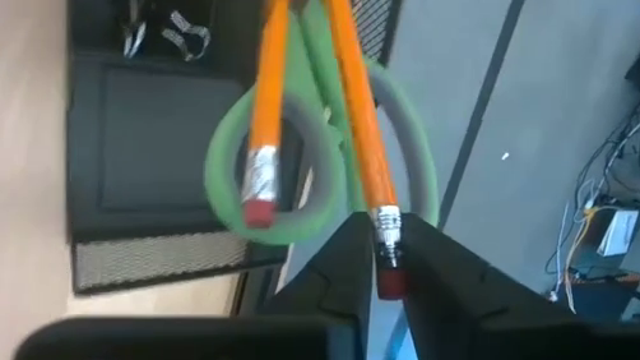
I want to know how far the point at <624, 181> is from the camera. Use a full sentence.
Measured from the camera, the point at <624, 181> is 242.4 cm away.
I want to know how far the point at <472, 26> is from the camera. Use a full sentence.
Measured from the camera, the point at <472, 26> is 144.4 cm away.
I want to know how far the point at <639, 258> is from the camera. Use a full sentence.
Measured from the camera, the point at <639, 258> is 277.0 cm away.
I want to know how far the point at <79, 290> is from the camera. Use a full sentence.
Measured from the camera, the point at <79, 290> is 23.4 cm away.
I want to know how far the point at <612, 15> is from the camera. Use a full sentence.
Measured from the camera, the point at <612, 15> is 181.5 cm away.
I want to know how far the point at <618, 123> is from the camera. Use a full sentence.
Measured from the camera, the point at <618, 123> is 220.3 cm away.
